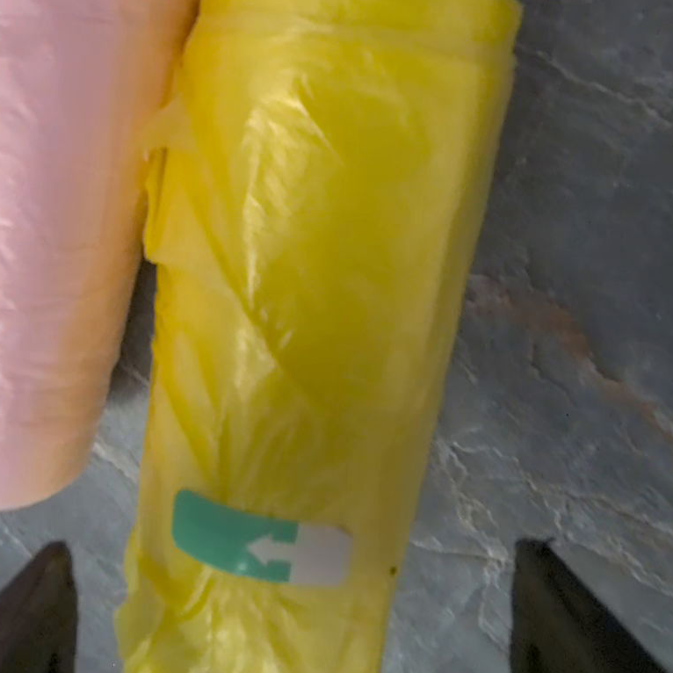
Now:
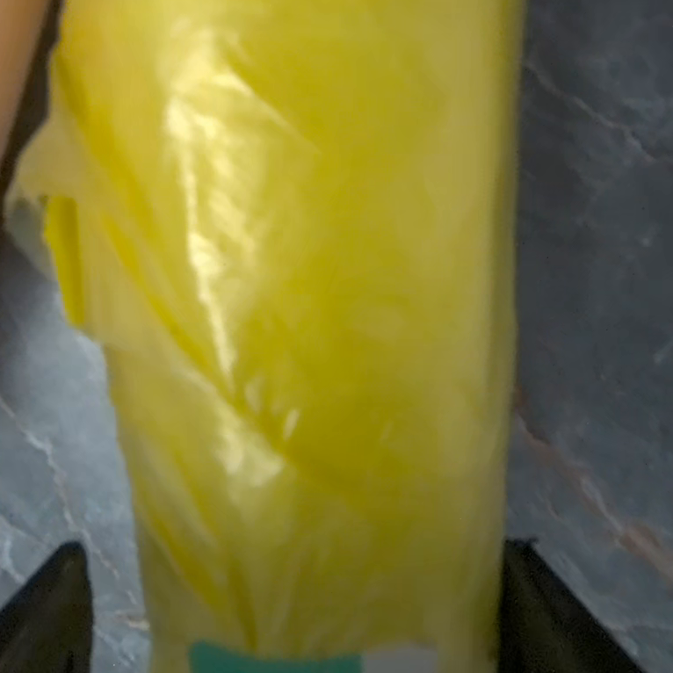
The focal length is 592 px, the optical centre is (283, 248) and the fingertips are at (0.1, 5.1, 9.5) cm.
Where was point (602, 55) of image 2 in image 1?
[612, 47]
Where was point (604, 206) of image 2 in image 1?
[634, 169]
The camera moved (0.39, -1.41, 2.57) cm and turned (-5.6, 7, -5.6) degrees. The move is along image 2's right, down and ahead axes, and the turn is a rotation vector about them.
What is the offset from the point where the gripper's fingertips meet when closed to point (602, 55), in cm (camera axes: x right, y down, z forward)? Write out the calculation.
Same point in image 1: (612, 47)
Lens distortion: small
With the camera's turn undone = (612, 47) rotated by (5.6, -7, 5.6) degrees = (552, 24)
Parallax in x = 552 − 602 = -50 px
Pixels from centre = 552 − 283 = 269 px
Depth = (focal length × move right − pixels from centre × move ahead) ÷ parallax = (592 × 0.39 − 269 × 2.57) ÷ (-50) = (230.88 − 691.33) ÷ (-50) = -460.45 ÷ (-50) = 9.2 cm
Right of the camera ≈ 5.0 cm
Down from the camera ≈ -2.8 cm
Offset = (right, down, depth) − fingertips = (5.0, -2.8, 9.2) − (0.1, 5.1, 9.5) = (4.9, -7.9, -0.3) cm
Between the fingers? no
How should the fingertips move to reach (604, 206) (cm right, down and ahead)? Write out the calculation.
Same point in image 1: (634, 169)
Lens distortion: small
With the camera's turn undone = (634, 169) rotated by (5.6, -7, 5.6) degrees = (555, 146)
Parallax in y = 146 − 206 = -60 px
Pixels from centre = 146 − 248 = -102 px
Depth = (focal length × move down − pixels from centre × move ahead) ÷ parallax = (592 × (-1.41) − (-102) × 2.57) ÷ (-60) = (-834.72 − (-262.14)) ÷ (-60) = -572.58 ÷ (-60) = 9.5 cm
Right of the camera = (x − centre x) × depth ÷ focal length = (604 − 283) × 9.5 ÷ 592 = 5.2 cm
Down from the camera = (y − centre y) × depth ÷ focal length = (206 − 248) × 9.5 ÷ 592 = -0.7 cm
Offset = (right, down, depth) − fingertips = (5.2, -0.7, 9.5) − (0.1, 5.1, 9.5) = (5.1, -5.8, 0.0) cm
Between the fingers? no
